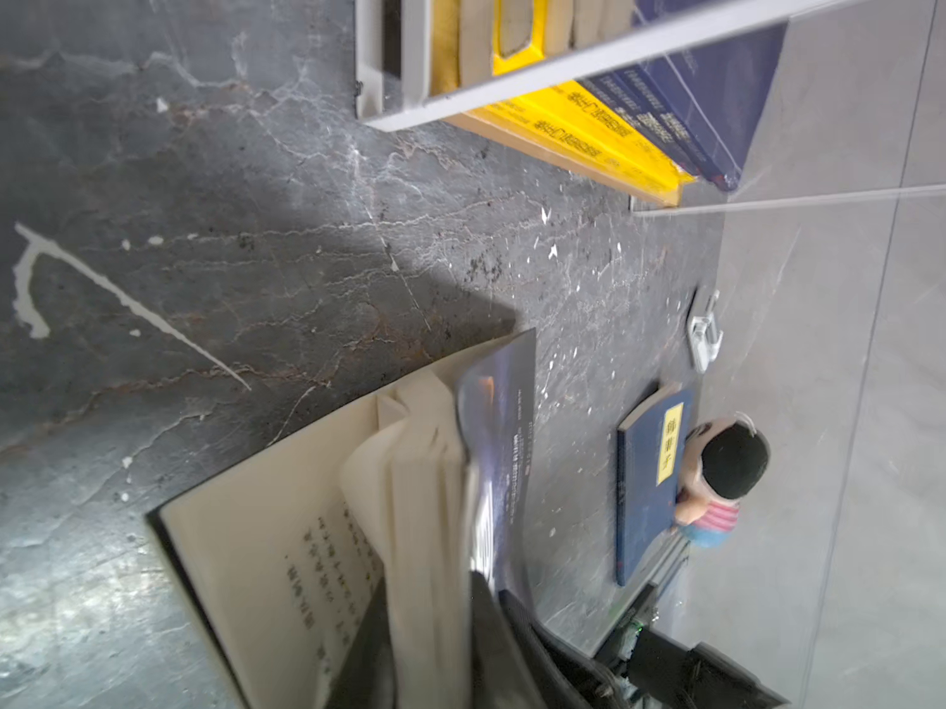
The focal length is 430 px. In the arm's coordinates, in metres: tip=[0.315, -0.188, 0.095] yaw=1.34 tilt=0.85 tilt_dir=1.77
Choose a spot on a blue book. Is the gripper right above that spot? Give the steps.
Blue book: pixel (650, 431)
Spot straight below the gripper: (255, 486)
Offset right in the picture ≈ 0.413 m
Offset up in the picture ≈ -0.068 m, after correcting for the viewing angle (in raw pixels, the point is above the landing spot)
Picture right, in the arm's axes = (cos(yaw), sin(yaw)) = (cos(1.34), sin(1.34)) = (0.229, 0.973)
Picture up, in the arm's axes = (-sin(yaw), cos(yaw)) = (-0.973, 0.229)
Move = offset right · picture right + offset up · picture up = 0.413 · (0.229, 0.973) + (-0.068) · (-0.973, 0.229) = (0.161, 0.386) m
Target = tip + move = (0.315, -0.188) + (0.161, 0.386) = (0.476, 0.198) m
Distance to move = √(0.161² + 0.386²) = 0.418 m
Lined up (within 0.02 m)? 0.418 ≥ 0.02, so no
